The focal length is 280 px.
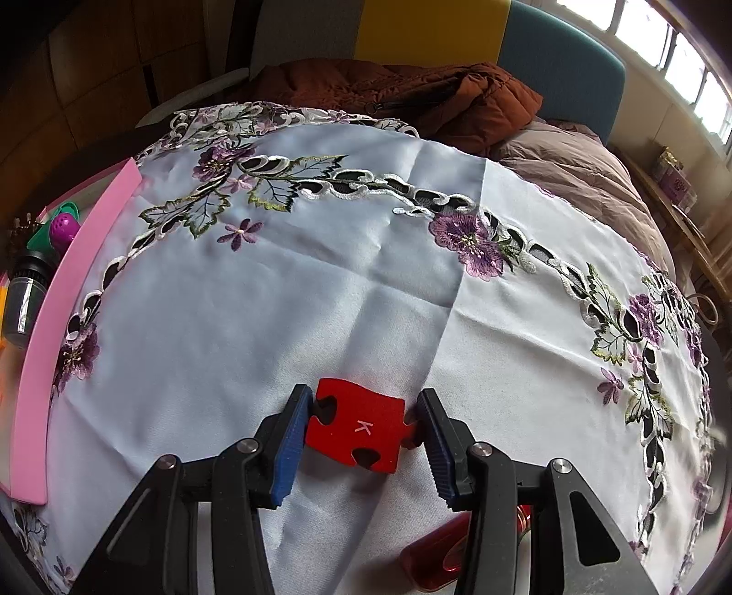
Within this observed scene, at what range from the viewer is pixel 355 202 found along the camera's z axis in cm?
18.3

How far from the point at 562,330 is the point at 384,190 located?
0.525 feet

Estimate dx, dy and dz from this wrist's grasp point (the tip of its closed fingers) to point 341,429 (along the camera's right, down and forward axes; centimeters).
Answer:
(-1.0, 0.6, -2.5)

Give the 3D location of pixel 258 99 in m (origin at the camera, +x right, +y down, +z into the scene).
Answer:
(-0.222, -0.465, 0.424)

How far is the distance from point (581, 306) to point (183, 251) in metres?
0.28

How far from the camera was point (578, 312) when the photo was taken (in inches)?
6.30

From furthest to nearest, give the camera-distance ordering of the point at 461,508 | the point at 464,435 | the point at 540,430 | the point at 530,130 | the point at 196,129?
the point at 530,130 > the point at 196,129 > the point at 540,430 > the point at 464,435 > the point at 461,508

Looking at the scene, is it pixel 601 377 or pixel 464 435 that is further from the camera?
pixel 601 377

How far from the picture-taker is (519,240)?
185 mm

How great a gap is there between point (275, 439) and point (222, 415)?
0.04 m

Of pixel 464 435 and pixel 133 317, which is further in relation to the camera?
pixel 133 317

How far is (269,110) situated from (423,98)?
29.8cm

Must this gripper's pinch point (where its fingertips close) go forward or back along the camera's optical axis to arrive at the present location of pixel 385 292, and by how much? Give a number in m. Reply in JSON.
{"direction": "forward", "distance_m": 0.021}

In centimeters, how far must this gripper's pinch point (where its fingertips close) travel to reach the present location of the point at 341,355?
2.3

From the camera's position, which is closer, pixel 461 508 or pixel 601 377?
pixel 461 508

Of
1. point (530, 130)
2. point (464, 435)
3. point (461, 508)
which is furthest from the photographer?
point (530, 130)

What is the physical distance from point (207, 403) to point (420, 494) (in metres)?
0.10

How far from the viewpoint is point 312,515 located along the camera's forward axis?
0.308ft

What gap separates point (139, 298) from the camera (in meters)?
0.13

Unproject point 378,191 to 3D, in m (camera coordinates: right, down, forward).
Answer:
(0.010, -0.095, 0.192)

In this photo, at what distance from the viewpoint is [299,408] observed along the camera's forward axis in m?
0.10

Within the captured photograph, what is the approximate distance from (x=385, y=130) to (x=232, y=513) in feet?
1.13

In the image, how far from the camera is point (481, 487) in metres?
0.06

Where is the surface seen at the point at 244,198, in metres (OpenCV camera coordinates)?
(-0.086, -0.088, 0.177)

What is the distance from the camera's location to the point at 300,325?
5.33 inches

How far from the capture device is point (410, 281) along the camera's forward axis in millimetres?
155

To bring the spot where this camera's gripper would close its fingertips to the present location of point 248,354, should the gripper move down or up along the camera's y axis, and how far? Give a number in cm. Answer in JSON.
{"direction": "up", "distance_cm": 2.0}
